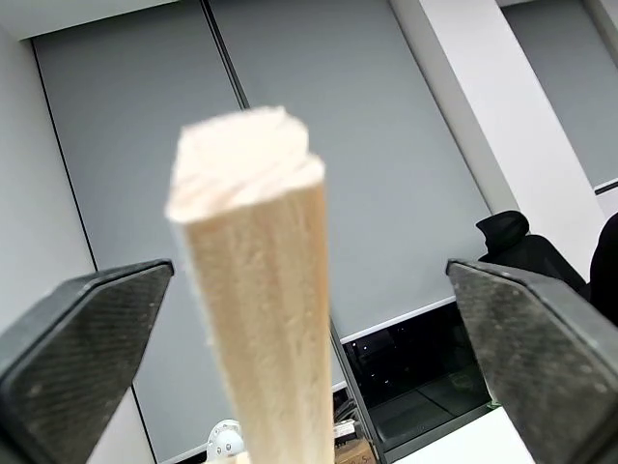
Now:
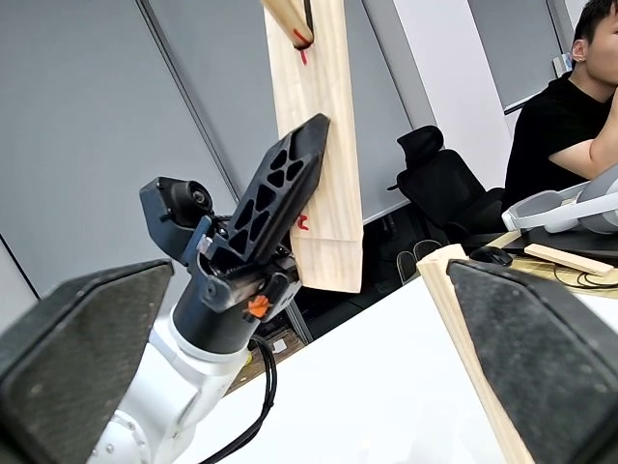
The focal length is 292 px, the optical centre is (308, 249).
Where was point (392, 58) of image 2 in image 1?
[467, 145]
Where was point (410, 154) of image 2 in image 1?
[491, 238]
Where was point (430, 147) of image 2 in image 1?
[514, 232]
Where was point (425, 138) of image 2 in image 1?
[507, 223]
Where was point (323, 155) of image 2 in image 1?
hidden
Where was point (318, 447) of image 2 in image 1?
out of view
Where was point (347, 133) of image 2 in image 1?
hidden
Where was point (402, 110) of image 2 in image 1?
[478, 196]
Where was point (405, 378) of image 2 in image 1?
out of view
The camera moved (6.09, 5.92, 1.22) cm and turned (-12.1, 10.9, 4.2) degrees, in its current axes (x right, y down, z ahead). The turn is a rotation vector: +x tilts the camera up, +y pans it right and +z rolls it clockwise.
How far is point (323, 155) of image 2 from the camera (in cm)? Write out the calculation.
Match in image 1: hidden, so can't triangulate
Estimated depth ≈ 13.7 cm
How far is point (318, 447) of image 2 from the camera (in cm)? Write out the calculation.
Match in image 1: out of view, so can't triangulate
Estimated depth ≈ 39.5 cm
